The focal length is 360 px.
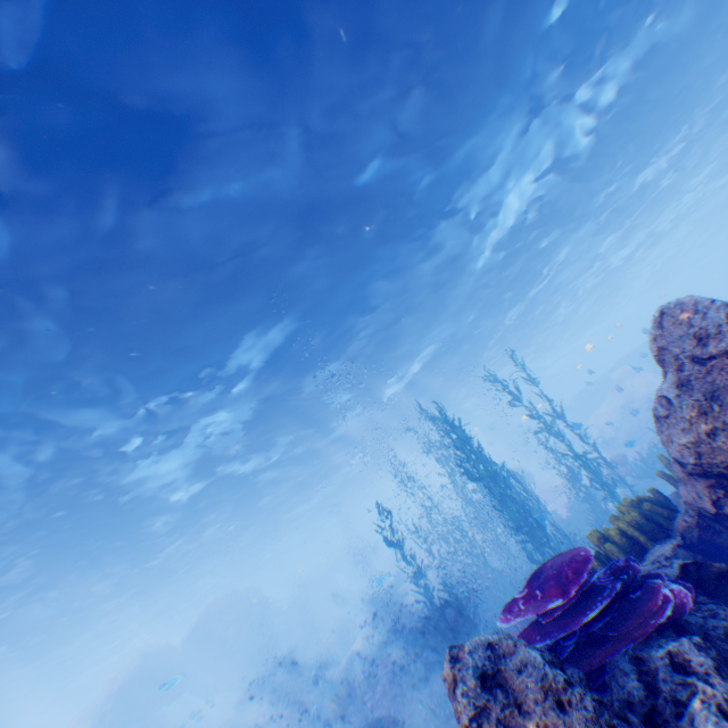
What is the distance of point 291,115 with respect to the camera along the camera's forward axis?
8.10 meters

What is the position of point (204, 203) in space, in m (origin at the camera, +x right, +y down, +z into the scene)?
(-3.74, -3.77, 8.52)

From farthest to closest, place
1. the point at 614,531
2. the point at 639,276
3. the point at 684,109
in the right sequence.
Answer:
the point at 639,276 → the point at 684,109 → the point at 614,531

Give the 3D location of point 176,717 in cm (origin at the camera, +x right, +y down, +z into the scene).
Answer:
(-1799, 3396, 3500)

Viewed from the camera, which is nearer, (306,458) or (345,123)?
(345,123)

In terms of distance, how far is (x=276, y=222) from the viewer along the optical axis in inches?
393

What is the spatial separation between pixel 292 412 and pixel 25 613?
19.0 meters

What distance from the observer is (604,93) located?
44.2ft

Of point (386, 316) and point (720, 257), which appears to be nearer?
point (386, 316)

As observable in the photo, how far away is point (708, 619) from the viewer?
9.71ft

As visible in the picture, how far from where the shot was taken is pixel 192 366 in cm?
1255

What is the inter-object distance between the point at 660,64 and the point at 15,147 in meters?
20.5

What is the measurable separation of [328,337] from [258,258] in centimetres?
575

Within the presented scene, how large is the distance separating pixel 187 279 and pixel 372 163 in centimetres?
604

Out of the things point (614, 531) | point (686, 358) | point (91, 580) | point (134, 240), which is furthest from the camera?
point (91, 580)

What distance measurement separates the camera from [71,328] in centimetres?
907

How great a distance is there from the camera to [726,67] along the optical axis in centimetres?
1686

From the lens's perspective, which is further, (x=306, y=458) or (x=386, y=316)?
(x=306, y=458)

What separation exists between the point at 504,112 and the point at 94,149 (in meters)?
11.3

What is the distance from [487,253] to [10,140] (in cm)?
1689

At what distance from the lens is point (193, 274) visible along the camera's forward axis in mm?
9820

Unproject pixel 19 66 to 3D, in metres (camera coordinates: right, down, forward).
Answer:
(-5.17, -4.47, 5.47)

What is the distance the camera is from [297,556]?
65125 millimetres
